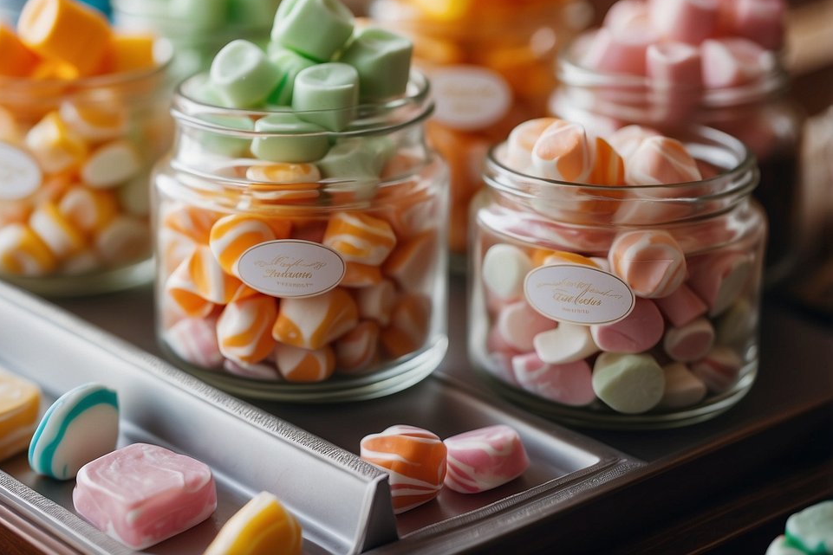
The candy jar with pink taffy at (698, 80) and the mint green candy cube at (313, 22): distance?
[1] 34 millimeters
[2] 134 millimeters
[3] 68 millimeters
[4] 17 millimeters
2
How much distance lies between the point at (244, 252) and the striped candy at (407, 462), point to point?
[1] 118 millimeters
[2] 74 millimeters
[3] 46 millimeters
2
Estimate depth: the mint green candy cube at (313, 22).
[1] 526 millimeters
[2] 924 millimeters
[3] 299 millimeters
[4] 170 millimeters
1
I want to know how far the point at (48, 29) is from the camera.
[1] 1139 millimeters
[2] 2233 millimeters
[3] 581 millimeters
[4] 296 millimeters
3
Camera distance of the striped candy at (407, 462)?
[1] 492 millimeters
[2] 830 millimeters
1
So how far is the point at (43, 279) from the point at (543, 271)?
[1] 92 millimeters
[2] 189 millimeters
2
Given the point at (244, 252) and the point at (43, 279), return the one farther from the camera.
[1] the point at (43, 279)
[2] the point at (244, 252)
1
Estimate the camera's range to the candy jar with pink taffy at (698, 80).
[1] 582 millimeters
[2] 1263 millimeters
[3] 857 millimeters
1
